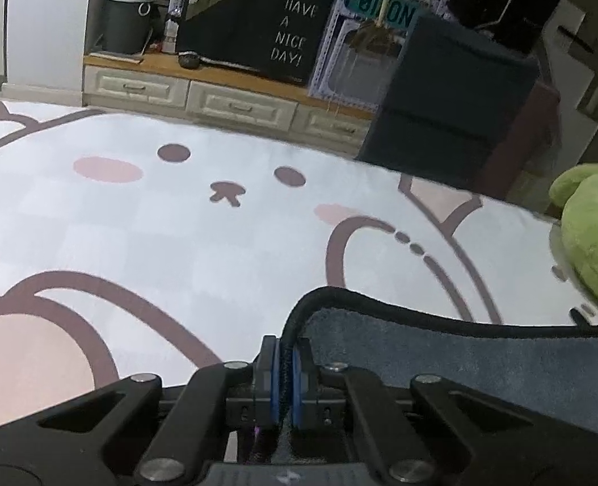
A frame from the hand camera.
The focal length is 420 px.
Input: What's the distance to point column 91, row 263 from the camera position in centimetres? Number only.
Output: 20.3
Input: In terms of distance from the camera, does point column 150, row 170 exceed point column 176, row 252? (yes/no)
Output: yes
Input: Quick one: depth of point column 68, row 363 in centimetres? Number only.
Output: 16.0
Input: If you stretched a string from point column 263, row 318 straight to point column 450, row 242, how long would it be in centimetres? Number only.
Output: 17.5
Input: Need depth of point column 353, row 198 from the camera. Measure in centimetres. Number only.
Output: 31.7
